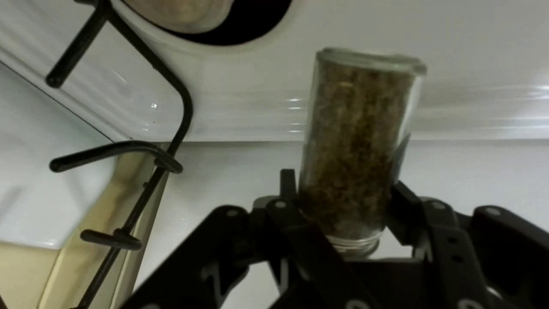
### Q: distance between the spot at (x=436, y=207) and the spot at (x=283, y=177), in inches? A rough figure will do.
around 3 in

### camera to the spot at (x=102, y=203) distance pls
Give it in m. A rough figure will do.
around 0.34 m

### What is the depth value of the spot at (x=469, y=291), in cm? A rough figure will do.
around 7 cm

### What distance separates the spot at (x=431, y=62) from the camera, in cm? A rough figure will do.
around 18 cm

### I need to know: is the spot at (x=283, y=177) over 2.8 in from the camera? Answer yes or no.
yes

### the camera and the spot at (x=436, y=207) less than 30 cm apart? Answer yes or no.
yes

